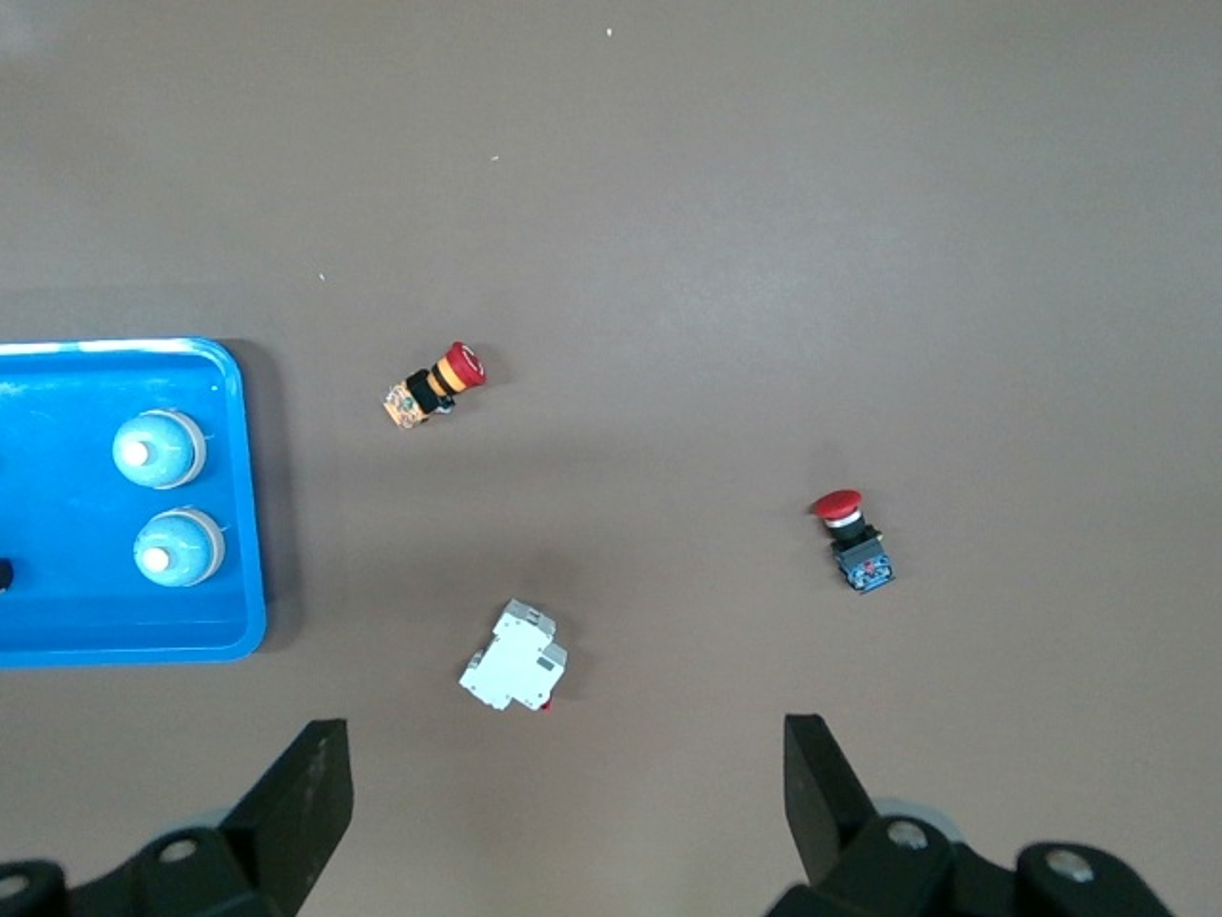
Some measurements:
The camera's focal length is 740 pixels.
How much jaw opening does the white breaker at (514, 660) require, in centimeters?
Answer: Approximately 6.3 cm
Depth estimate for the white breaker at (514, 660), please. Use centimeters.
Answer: Approximately 59.3 cm
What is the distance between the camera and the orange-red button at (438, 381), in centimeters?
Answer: Approximately 57.2 cm
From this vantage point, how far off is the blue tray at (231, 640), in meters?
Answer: Approximately 0.606 m
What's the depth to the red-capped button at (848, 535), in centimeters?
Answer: Approximately 58.1 cm
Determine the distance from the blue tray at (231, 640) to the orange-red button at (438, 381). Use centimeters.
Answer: Approximately 27.9 cm
